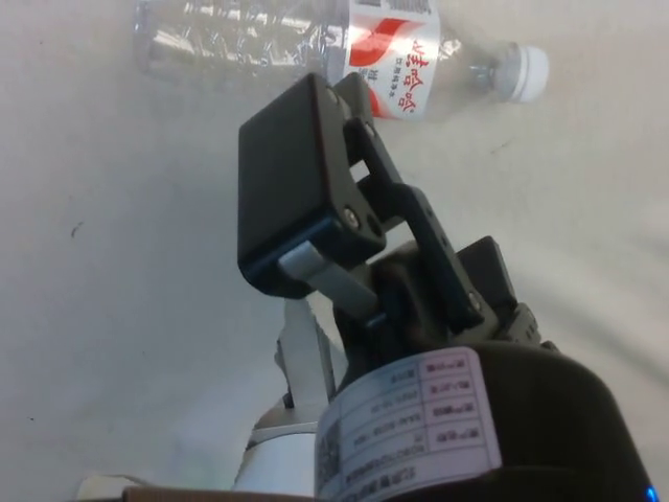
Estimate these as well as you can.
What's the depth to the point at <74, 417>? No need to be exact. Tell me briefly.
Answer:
Relative to the camera, the point at <74, 417> sits at a depth of 56 cm.
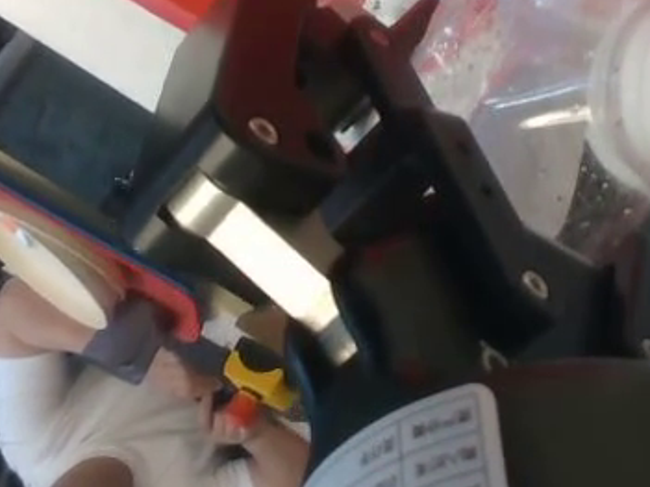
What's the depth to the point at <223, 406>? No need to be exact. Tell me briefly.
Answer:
Relative to the camera, the point at <223, 406> sits at a depth of 174 cm.
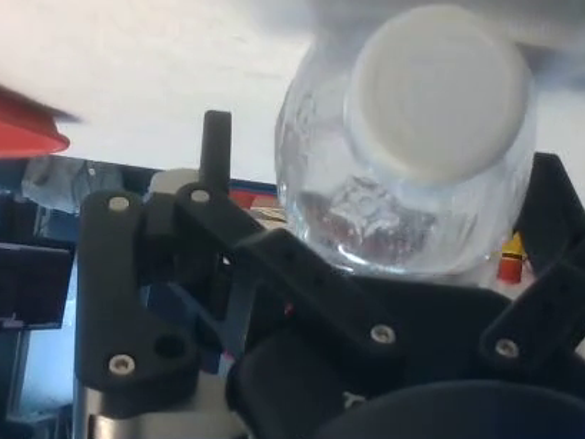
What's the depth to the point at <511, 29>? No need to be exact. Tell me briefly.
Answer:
Relative to the camera, the point at <511, 29> sits at a depth of 22 cm.
